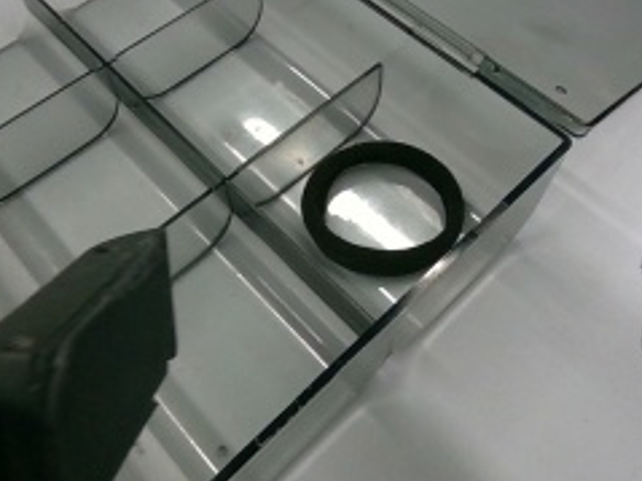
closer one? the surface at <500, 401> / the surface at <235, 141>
the surface at <500, 401>
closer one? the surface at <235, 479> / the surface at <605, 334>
the surface at <235, 479>
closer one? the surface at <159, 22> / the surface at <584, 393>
the surface at <584, 393>
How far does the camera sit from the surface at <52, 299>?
around 0.069 meters
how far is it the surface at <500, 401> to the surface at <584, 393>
around 0.022 meters
